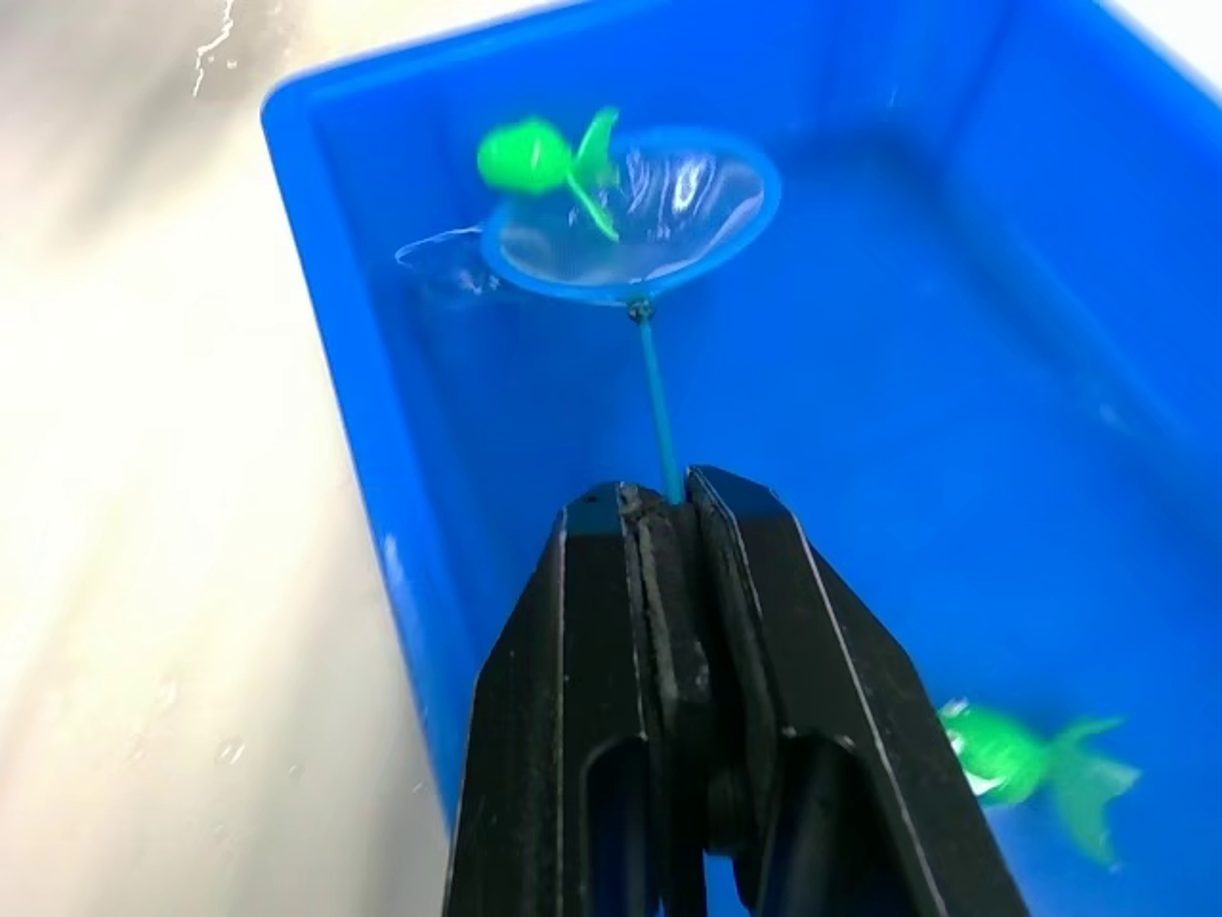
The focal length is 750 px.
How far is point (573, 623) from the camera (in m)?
0.06
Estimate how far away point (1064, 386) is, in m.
0.20
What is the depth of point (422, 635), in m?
0.11
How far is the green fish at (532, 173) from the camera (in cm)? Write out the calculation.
True size ≈ 3.5 cm
Endpoints: (480, 173), (617, 173)
Size in the image = 617 − 480 = 137 px
Depth = focal length × true size / size in the image = 750 × 3.5 / 137 = 19.2 cm
